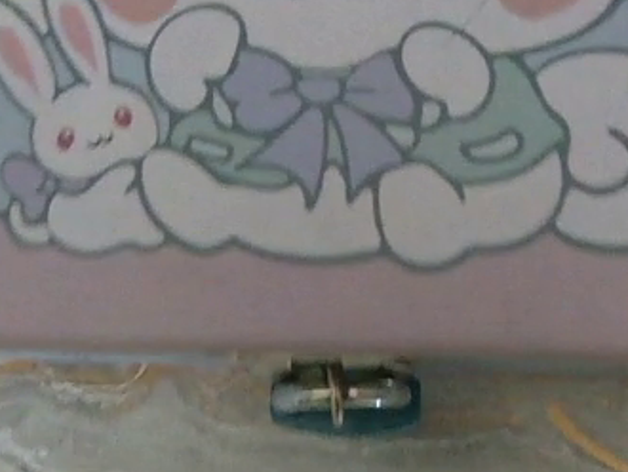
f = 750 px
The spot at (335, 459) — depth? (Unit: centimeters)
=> 14.2 centimeters
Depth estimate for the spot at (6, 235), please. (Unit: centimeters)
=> 8.1 centimeters
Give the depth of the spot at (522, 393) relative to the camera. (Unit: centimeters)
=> 14.0 centimeters
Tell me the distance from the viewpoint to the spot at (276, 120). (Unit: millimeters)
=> 79 millimeters
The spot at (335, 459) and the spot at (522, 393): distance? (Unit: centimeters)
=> 3.8 centimeters
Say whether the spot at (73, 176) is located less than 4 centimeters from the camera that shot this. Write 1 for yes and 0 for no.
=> 0
